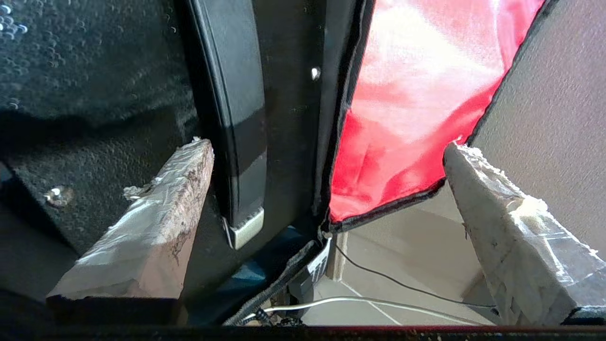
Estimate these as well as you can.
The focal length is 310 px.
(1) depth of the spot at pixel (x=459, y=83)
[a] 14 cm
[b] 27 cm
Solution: b
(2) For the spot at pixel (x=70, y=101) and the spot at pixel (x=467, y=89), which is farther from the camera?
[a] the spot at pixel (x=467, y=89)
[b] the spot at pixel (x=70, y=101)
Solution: a
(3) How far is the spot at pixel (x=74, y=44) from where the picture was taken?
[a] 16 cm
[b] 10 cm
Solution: b
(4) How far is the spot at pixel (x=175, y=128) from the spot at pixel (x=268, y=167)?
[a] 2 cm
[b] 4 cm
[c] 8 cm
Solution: c
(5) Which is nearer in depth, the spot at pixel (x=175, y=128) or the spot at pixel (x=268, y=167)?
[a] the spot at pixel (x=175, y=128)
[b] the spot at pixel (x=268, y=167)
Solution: a
